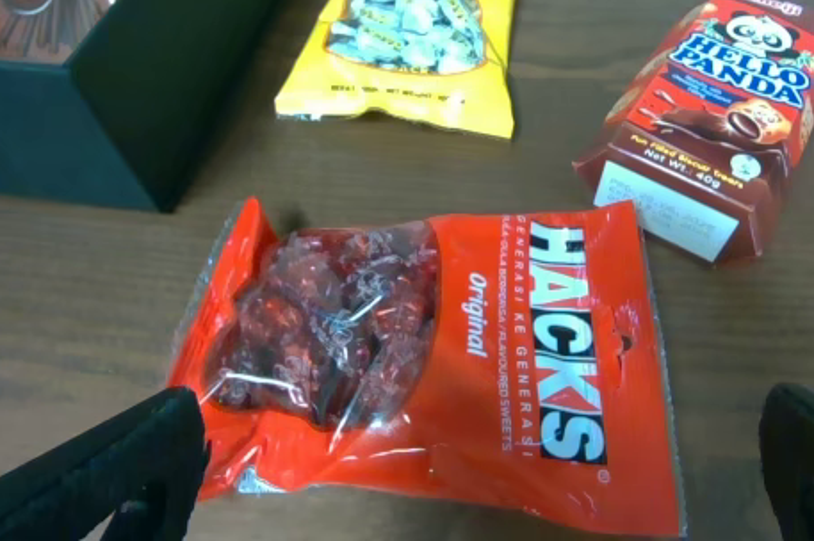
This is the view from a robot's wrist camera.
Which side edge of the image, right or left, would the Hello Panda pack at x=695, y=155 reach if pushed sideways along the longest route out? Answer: Left.
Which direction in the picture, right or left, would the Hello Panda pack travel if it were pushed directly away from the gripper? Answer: Right.
